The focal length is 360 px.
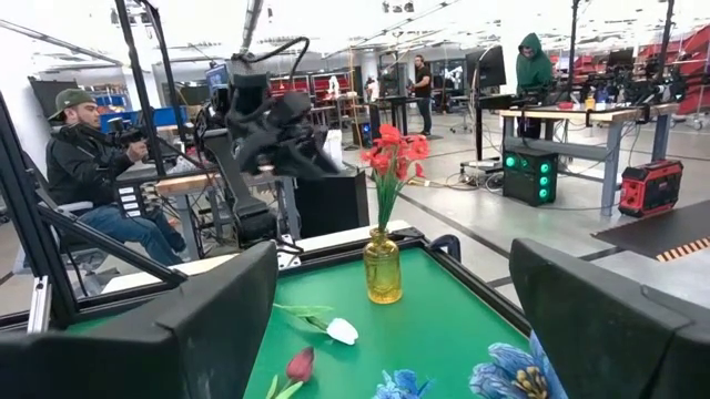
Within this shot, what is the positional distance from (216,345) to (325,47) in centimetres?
538.5

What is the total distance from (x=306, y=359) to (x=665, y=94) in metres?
3.725

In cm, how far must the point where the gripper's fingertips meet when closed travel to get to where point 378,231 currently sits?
52.0

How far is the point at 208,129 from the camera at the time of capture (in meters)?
0.800

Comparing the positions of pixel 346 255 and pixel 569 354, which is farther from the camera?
pixel 346 255

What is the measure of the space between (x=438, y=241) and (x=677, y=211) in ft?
10.101

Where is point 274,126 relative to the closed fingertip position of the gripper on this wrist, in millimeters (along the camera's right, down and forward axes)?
(-134, -128, 457)

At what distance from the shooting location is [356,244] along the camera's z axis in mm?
851

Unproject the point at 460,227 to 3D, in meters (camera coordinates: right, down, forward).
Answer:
(0.887, 0.256, 2.966)

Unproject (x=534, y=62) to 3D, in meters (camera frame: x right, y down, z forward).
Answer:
(1.753, -1.299, 3.466)

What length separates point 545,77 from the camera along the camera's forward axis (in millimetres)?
3505

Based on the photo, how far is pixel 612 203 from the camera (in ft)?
9.500

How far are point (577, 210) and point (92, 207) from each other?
11.589 feet

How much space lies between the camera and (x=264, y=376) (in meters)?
0.496

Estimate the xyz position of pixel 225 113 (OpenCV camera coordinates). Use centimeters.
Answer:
(-22.3, -14.5, 62.8)

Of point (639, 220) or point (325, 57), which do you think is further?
point (325, 57)

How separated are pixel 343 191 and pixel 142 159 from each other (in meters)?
1.316

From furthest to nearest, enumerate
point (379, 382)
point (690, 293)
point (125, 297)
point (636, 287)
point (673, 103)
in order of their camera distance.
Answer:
point (673, 103), point (690, 293), point (125, 297), point (379, 382), point (636, 287)

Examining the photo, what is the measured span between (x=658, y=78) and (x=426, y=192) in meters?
2.200

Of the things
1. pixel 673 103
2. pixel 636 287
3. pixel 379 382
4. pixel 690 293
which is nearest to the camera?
pixel 636 287

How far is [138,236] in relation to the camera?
6.664ft

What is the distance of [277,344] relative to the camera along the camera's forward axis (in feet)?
1.842

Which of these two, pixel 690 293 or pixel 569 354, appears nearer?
pixel 569 354

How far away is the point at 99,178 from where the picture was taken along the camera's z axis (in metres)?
1.965

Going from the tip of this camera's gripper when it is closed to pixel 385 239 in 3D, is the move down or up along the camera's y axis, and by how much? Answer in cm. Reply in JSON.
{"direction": "down", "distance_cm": 5.7}

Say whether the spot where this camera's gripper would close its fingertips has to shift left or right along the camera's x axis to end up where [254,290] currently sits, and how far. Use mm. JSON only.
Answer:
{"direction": "left", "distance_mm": 35}

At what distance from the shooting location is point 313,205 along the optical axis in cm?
273.4
